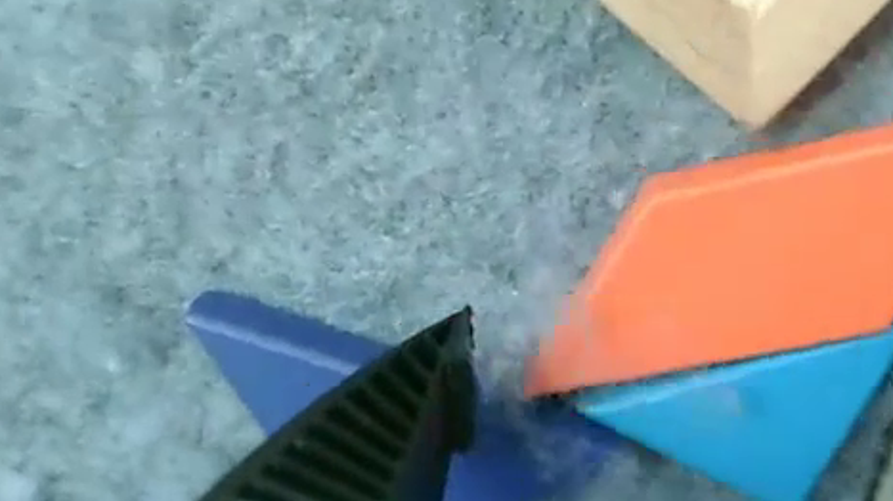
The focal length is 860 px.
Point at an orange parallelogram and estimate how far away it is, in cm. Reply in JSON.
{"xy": [802, 245], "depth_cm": 10.7}
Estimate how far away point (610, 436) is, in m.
0.13
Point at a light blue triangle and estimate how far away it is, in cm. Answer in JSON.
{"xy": [760, 423], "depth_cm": 11.6}
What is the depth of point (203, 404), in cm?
13.3
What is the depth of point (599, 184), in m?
0.12
